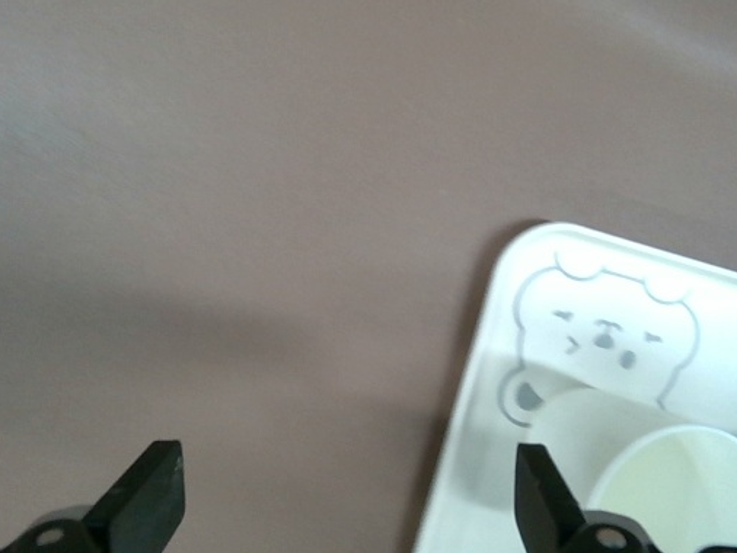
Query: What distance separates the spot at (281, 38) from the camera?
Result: The spot at (281, 38) sits about 25.7 cm away.
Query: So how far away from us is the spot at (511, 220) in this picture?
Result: The spot at (511, 220) sits about 27.6 cm away.
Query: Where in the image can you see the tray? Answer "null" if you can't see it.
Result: (475, 486)
